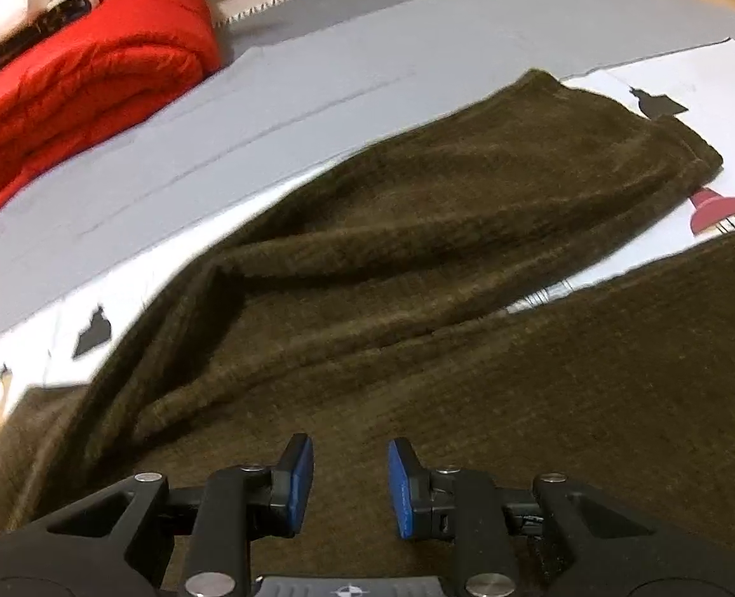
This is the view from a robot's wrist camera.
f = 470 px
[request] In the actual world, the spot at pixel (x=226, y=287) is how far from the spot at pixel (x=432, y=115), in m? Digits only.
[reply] 0.290
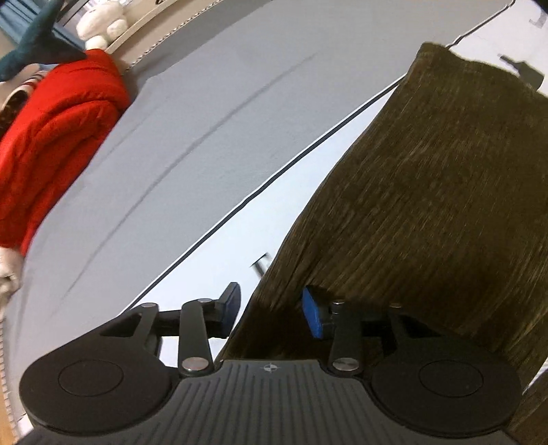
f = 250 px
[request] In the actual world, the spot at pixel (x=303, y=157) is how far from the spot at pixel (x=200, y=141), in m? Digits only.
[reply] 0.147
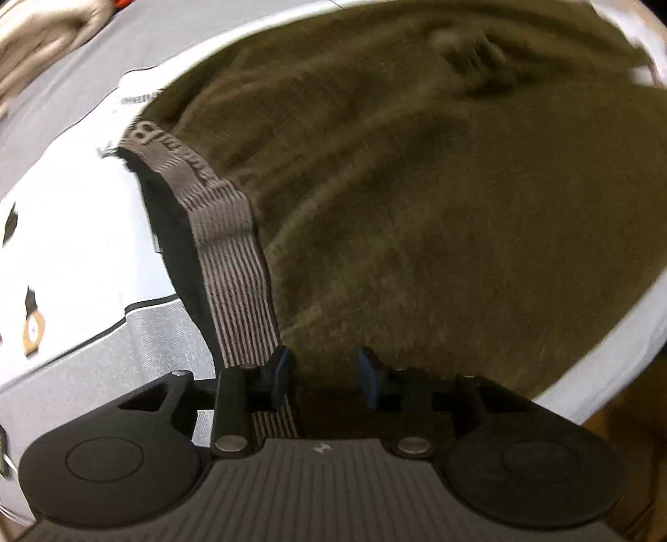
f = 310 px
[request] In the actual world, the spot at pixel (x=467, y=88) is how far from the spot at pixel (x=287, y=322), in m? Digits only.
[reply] 0.226
